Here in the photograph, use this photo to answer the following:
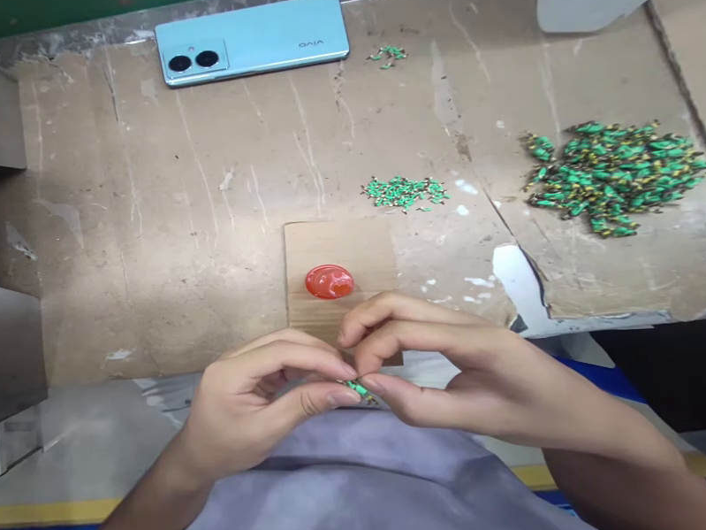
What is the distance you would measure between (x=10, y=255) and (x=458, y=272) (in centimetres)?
40.4

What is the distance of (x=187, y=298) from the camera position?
210 millimetres

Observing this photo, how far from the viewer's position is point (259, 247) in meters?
0.23

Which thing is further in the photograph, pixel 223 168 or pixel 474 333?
pixel 223 168

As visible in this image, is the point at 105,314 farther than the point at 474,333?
Yes

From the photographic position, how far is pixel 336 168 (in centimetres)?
25.2

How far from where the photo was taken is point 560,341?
3.962 feet

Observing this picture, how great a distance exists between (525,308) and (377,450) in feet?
0.72

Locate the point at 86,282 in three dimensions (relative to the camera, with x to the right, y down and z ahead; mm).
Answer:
(-232, 20, 188)

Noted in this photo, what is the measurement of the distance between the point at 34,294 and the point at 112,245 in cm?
9.8

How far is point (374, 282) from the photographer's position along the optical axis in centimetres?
24.8

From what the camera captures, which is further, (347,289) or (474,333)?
(347,289)

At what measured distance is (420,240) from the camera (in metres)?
0.26

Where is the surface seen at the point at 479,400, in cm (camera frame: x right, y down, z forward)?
(5.6, 8.5, 15.3)

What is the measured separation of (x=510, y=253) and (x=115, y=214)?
0.34 meters

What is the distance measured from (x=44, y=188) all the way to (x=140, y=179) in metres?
0.10

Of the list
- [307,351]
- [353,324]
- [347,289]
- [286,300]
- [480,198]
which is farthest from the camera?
[480,198]

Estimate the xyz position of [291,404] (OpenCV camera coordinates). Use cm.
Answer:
(-3.2, 10.1, 14.6)

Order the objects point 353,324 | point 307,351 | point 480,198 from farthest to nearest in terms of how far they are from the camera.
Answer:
point 480,198
point 353,324
point 307,351

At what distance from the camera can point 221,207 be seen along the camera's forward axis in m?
0.22

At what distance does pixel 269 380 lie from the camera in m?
0.17

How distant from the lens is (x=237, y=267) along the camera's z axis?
22.3 centimetres

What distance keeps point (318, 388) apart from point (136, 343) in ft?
0.56
